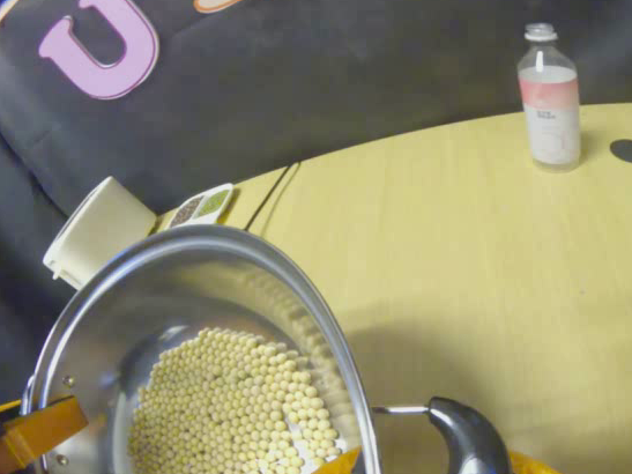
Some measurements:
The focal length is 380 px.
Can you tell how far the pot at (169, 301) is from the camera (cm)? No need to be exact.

23 cm

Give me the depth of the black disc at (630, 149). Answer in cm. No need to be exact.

28 cm

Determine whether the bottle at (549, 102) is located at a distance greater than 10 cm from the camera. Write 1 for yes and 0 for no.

1

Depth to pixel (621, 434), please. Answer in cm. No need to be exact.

12 cm

